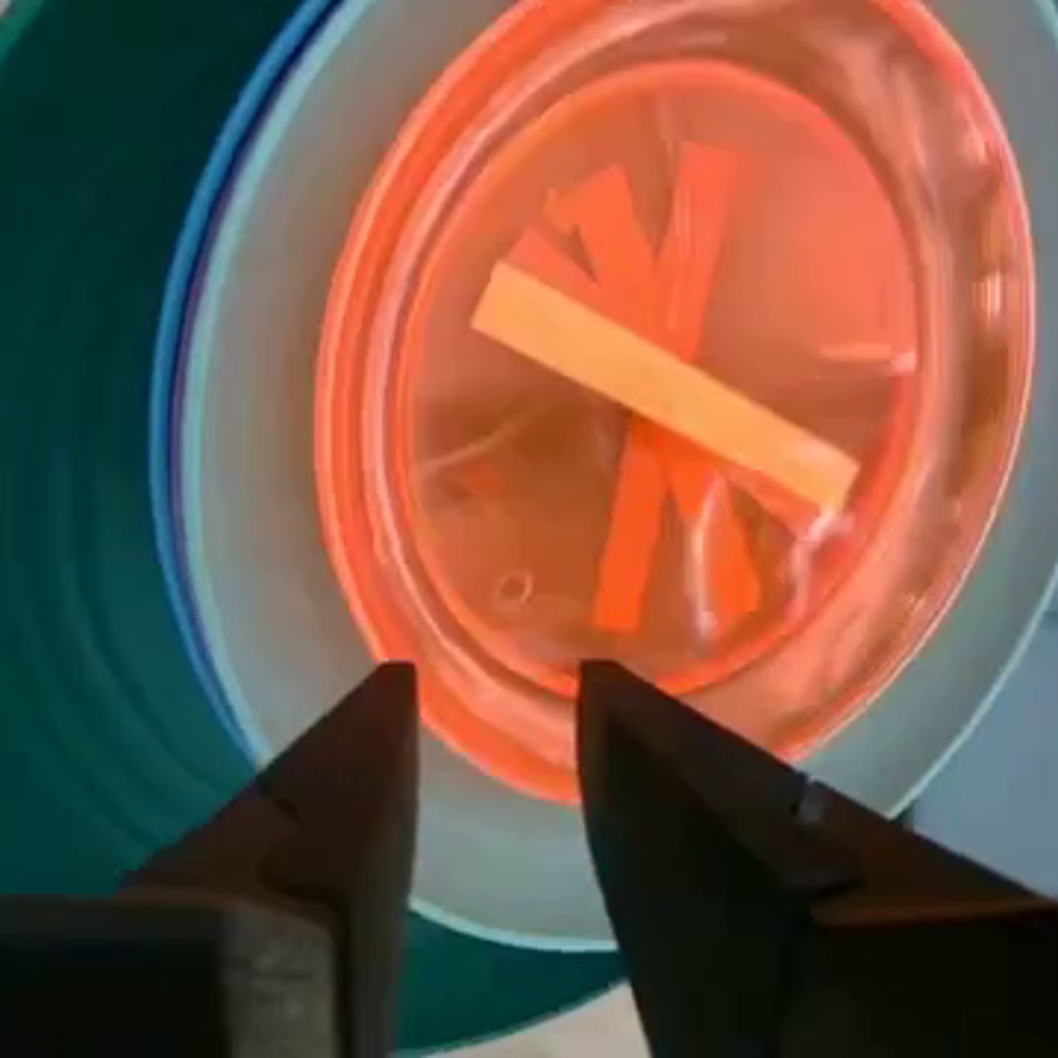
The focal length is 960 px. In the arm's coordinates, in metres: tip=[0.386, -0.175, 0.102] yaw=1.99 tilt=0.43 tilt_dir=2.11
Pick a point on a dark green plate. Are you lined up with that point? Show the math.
Dark green plate: pixel (19, 504)
Spot straight below the gripper: (327, 556)
Error right in the image ≈ -0.045 m
Error up in the image ≈ 0.008 m
Image right, in the arm's axes = (cos(yaw), sin(yaw)) = (cos(1.99), sin(1.99)) = (-0.407, 0.913)
Image up, in the arm's axes = (-sin(yaw), cos(yaw)) = (-0.913, -0.407)
Move = error right · image right + error up · image up = -0.045 · (-0.407, 0.913) + 0.008 · (-0.913, -0.407) = (0.011, -0.044) m
Goal = tip + move = (0.386, -0.175) + (0.011, -0.044) = (0.397, -0.219) m
Distance to move = √(0.011² + (-0.044)²) = 0.045 m
Lined up (within 0.02 m)? 0.045 ≥ 0.02, so no
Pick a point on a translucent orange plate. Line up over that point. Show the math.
Translucent orange plate: pixel (659, 383)
Spot straight below the gripper: (327, 556)
Error right in the image ≈ 0.071 m
Error up in the image ≈ 0.023 m
Image right, in the arm's axes = (cos(yaw), sin(yaw)) = (cos(1.99), sin(1.99)) = (-0.407, 0.913)
Image up, in the arm's axes = (-sin(yaw), cos(yaw)) = (-0.913, -0.407)
Move = error right · image right + error up · image up = 0.071 · (-0.407, 0.913) + 0.023 · (-0.913, -0.407) = (-0.050, 0.055) m
Goal = tip + move = (0.386, -0.175) + (-0.050, 0.055) = (0.336, -0.120) m
Distance to move = √((-0.050)² + 0.055²) = 0.074 m
Lined up to begin with (within 0.02 m)? 0.074 ≥ 0.02, so no
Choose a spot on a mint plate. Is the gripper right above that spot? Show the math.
Mint plate: pixel (1056, 383)
Spot straight below the gripper: (327, 556)
Error right in the image ≈ 0.156 m
Error up in the image ≈ 0.021 m
Image right, in the arm's axes = (cos(yaw), sin(yaw)) = (cos(1.99), sin(1.99)) = (-0.407, 0.913)
Image up, in the arm's axes = (-sin(yaw), cos(yaw)) = (-0.913, -0.407)
Move = error right · image right + error up · image up = 0.156 · (-0.407, 0.913) + 0.021 · (-0.913, -0.407) = (-0.083, 0.134) m
Goal = tip + move = (0.386, -0.175) + (-0.083, 0.134) = (0.303, -0.041) m
Distance to move = √((-0.083)² + 0.134²) = 0.158 m
Lined up (within 0.02 m)? 0.158 ≥ 0.02, so no
